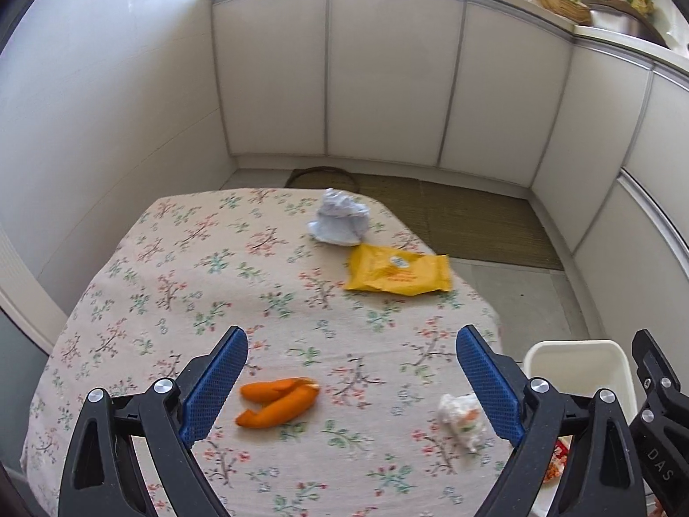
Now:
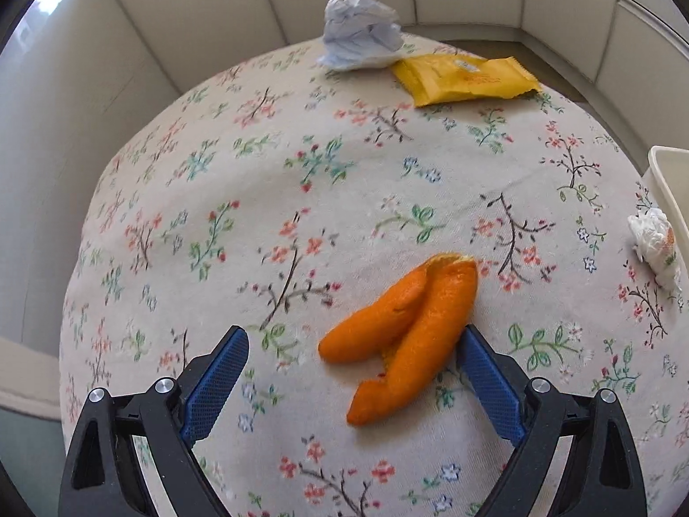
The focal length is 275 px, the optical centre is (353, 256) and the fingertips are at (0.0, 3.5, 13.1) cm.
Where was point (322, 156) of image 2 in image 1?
[280, 301]
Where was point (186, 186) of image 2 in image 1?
[206, 276]
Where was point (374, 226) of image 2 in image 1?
[288, 349]
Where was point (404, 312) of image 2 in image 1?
[277, 392]
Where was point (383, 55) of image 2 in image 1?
[346, 241]
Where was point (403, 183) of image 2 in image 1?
[312, 332]
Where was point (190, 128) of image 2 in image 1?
[220, 230]
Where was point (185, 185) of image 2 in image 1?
[205, 275]
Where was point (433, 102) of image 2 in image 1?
[355, 289]
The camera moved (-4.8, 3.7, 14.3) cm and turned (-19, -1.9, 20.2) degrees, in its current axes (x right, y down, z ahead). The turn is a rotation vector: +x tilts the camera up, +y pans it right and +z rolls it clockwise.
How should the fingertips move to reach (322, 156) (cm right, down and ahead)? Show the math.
Match in image 1: (280, 301)
Lens distortion: too large to triangulate
Depth by eye ≈ 16.1 cm
Right of the camera ≈ -1.9 cm
Down from the camera ≈ -6.1 cm
Offset = (right, down, depth) − fingertips = (-1.9, -6.1, 16.1) − (0.0, 3.5, 13.1) = (-1.9, -9.6, 3.0) cm
If I closed now, would that point be between the fingertips? no
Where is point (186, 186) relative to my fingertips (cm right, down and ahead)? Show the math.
Match in image 1: (206, 276)
Lens distortion: too large to triangulate
Depth by eye ≈ 17.6 cm
Right of the camera ≈ -12.7 cm
Down from the camera ≈ -5.3 cm
Offset = (right, down, depth) − fingertips = (-12.7, -5.3, 17.6) − (0.0, 3.5, 13.1) = (-12.7, -8.8, 4.5) cm
If I closed now, would that point be between the fingertips? no
